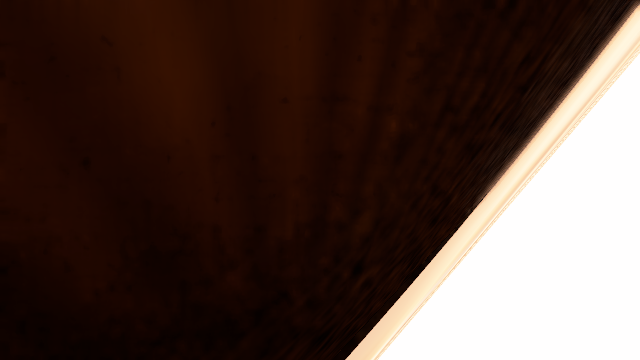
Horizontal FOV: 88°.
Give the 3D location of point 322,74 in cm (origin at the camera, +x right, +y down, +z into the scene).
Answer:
(0.1, -5.2, 16.4)

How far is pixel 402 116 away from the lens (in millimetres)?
267

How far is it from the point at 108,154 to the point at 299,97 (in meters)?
0.086

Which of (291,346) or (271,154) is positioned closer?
(271,154)

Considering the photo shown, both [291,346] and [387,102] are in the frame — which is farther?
[291,346]

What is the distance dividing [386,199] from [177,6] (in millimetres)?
316

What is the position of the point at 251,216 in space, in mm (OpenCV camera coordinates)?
(-41, 22, 197)

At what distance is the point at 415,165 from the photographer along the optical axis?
381 mm

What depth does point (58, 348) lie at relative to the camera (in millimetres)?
149

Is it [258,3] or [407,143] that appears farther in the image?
[407,143]

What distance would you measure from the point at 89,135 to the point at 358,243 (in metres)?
0.344

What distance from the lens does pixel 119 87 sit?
100 millimetres

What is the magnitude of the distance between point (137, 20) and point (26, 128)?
0.137ft

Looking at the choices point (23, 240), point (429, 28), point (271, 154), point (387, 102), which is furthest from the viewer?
point (387, 102)

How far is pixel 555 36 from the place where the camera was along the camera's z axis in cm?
49.6

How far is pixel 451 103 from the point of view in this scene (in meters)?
0.337

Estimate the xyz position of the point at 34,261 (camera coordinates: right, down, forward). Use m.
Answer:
(-0.099, 0.028, 0.115)

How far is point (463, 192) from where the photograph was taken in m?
0.850

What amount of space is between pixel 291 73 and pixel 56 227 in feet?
0.347

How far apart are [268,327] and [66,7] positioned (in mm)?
342

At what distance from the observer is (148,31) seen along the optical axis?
9.6 centimetres

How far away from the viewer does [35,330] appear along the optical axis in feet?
0.438

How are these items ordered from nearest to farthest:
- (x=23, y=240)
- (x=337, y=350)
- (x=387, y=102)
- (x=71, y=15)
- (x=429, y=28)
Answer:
(x=71, y=15)
(x=23, y=240)
(x=429, y=28)
(x=387, y=102)
(x=337, y=350)
